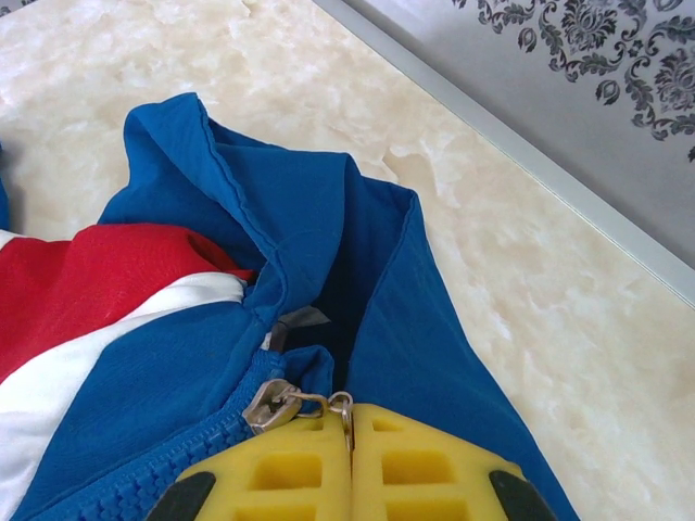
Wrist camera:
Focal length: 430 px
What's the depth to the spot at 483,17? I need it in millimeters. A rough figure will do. In camera coordinates, the spot at 483,17 has a depth of 280 mm.
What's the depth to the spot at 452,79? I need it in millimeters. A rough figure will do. In camera coordinates, the spot at 452,79 has a depth of 329 mm.
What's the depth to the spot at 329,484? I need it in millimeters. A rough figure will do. In camera coordinates, the spot at 329,484 has a depth of 61 mm.
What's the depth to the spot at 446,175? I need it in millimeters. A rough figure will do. In camera coordinates, the spot at 446,175 has a depth of 277 mm.
